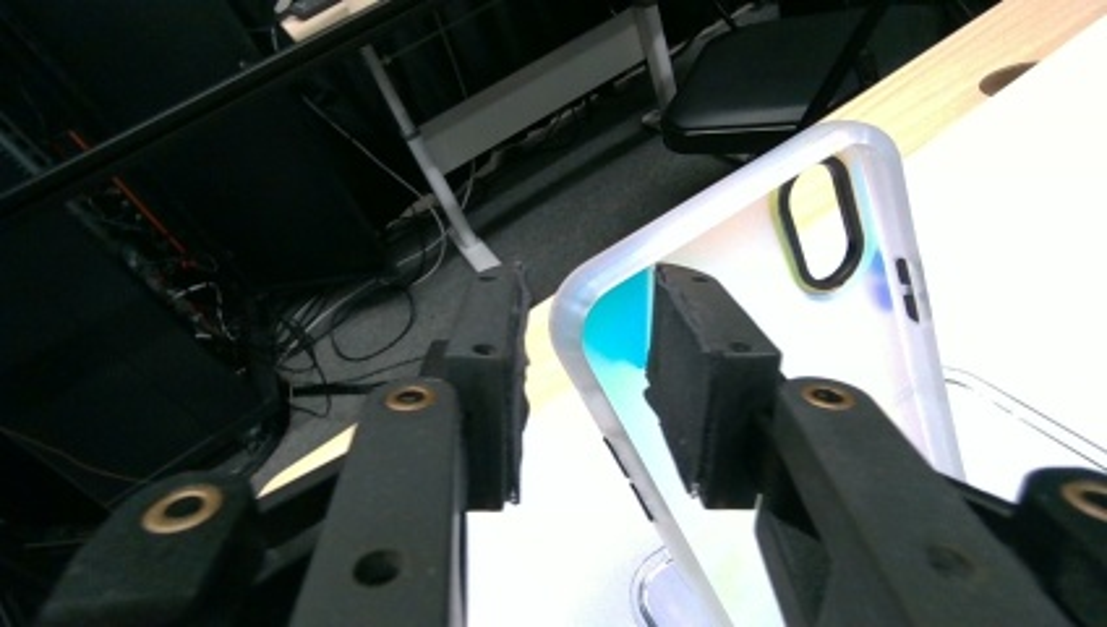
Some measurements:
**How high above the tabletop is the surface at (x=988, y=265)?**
It's 0.000 m up.

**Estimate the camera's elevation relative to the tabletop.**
It's 0.206 m up.

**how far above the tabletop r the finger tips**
The drop is 0.130 m.

